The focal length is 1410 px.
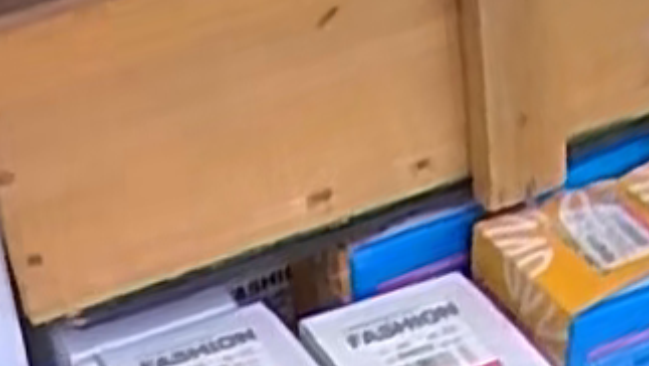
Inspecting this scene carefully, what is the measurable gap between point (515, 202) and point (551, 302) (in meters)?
0.049

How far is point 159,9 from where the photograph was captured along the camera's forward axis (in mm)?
510

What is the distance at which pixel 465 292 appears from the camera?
596 millimetres

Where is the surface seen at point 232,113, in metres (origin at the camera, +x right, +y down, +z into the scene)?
(-0.036, -0.026, 0.543)

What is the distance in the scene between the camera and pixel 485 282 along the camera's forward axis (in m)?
0.607

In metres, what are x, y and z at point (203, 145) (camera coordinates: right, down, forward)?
(-0.047, -0.014, 0.546)

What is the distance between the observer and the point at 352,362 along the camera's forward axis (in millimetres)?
569

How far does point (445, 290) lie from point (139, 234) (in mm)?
134

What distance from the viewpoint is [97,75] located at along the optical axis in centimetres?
51.2

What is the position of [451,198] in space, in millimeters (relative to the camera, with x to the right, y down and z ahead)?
(54, 7, 608)

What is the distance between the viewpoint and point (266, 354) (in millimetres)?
574

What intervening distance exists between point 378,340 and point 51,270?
0.444 feet

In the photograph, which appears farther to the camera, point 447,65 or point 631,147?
point 631,147

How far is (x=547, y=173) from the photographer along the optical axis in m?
0.600

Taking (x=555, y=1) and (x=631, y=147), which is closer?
(x=555, y=1)

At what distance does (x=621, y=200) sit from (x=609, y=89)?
0.049m

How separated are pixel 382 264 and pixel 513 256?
6.0cm

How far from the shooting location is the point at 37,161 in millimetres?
522

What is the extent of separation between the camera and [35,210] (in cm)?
53.1

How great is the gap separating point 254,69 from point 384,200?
0.094m
